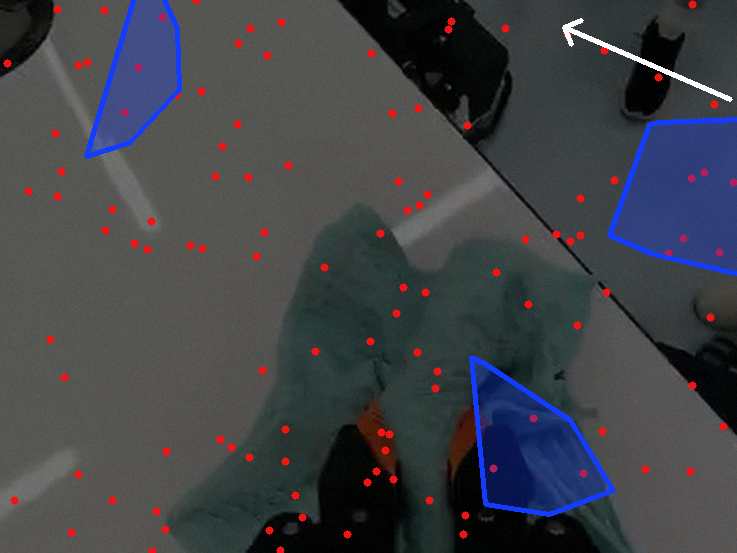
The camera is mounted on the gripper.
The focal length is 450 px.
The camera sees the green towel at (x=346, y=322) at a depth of 18.1 cm.
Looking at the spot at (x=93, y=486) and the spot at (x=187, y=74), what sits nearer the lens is the spot at (x=93, y=486).
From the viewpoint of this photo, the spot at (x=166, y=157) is 28.2 cm away.
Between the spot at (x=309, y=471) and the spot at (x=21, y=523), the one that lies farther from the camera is the spot at (x=21, y=523).
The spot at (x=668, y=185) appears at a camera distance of 108.3 cm.
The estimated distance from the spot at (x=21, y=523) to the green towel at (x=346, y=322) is 18.3 cm.
